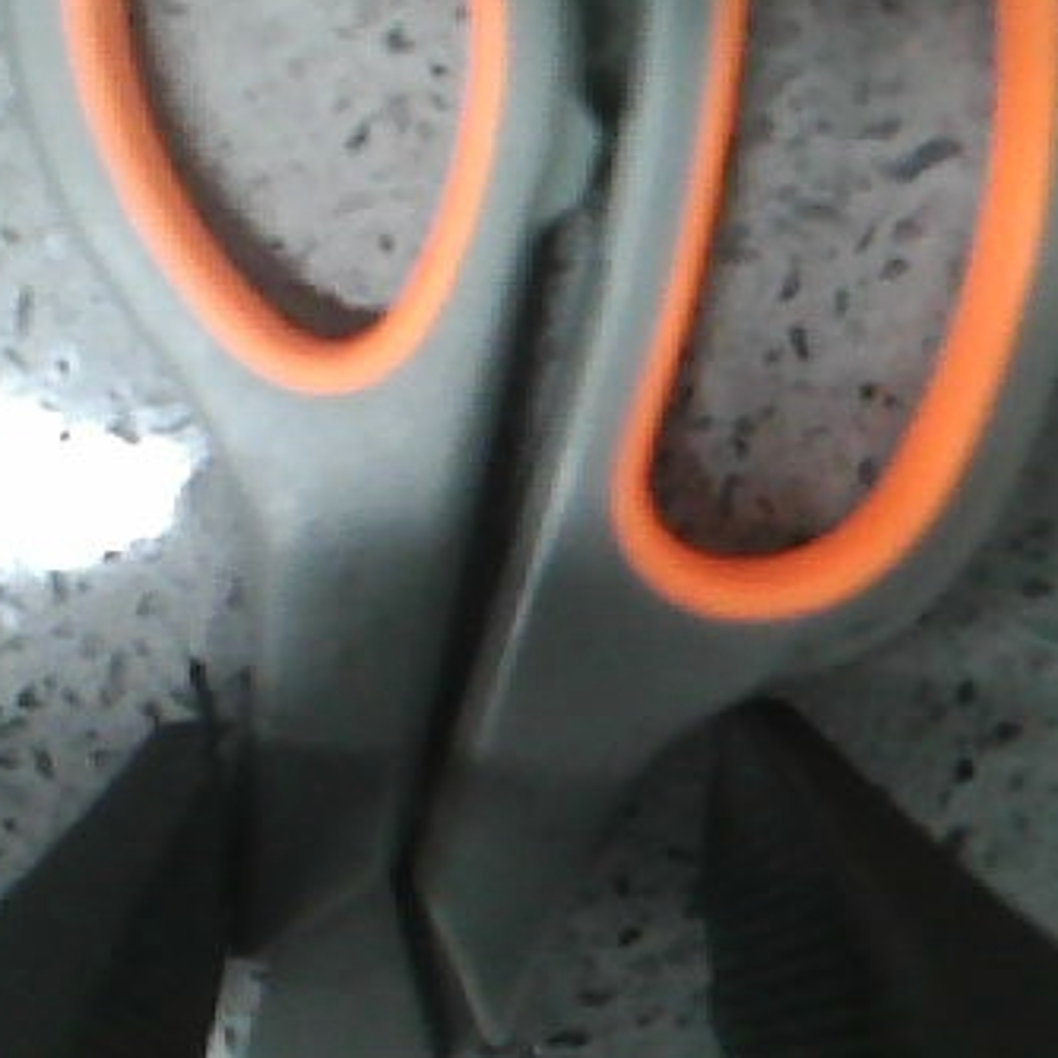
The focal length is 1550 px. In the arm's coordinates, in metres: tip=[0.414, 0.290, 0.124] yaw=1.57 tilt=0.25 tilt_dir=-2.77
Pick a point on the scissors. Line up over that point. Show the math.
Scissors: at (375, 536)
Where the gripper would land: (486, 825)
Error right in the picture ≈ -0.007 m
Error up in the picture ≈ 0.024 m
Picture right, in the arm's axes = (cos(yaw), sin(yaw)) = (cos(1.57), sin(1.57)) = (0.001, 1.000)
Picture up, in the arm's axes = (-sin(yaw), cos(yaw)) = (-1.000, 0.001)
Move = error right × picture right + error up × picture up = -0.007 × (0.001, 1.000) + 0.024 × (-1.000, 0.001) = (-0.024, -0.007) m
New position = tip + move = (0.414, 0.290) + (-0.024, -0.007) = (0.390, 0.283) m
Distance to move = √((-0.024)² + (-0.007)²) = 0.025 m
Already lined up (within 0.02 m)? 0.025 ≥ 0.02, so no
